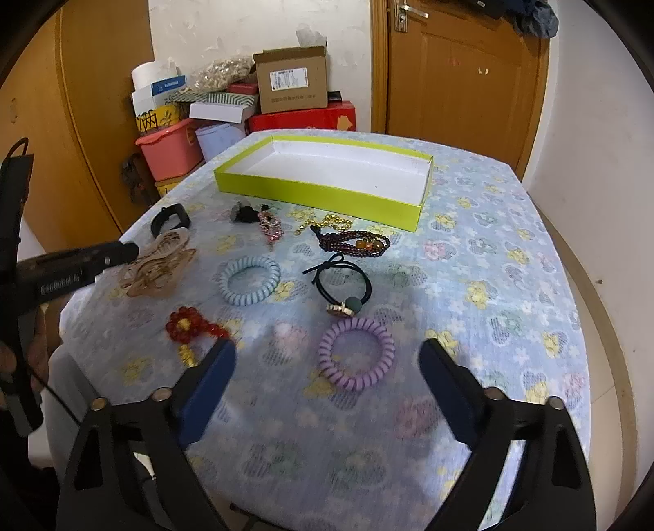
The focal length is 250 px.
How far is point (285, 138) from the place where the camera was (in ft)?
1.271

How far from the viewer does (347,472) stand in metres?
0.111

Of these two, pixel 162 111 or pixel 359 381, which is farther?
pixel 162 111

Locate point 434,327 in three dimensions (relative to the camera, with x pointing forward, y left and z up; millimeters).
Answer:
(174, -82, -40)

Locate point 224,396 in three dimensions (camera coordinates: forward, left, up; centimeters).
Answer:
(14.5, 6.8, -8.2)

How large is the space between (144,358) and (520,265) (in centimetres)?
36.8

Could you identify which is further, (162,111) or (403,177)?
(162,111)

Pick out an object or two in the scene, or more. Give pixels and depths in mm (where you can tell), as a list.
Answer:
- pink bin (170, 149): 708 mm
- pink rhinestone clip (272, 226): 254 mm
- wooden door (462, 77)
- lime-green tray (319, 191): 262 mm

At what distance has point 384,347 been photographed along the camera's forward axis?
0.528 feet

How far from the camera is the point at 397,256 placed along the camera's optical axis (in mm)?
224

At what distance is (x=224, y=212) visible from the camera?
0.290m

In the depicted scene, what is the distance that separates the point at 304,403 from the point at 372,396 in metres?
0.043

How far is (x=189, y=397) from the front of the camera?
6.6 centimetres

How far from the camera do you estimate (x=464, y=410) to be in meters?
0.065

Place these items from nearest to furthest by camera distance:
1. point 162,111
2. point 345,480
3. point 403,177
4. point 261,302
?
point 345,480 → point 261,302 → point 403,177 → point 162,111

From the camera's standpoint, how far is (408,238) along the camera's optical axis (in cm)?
24.1

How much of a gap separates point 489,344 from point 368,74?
1065 millimetres

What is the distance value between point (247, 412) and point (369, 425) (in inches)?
3.04
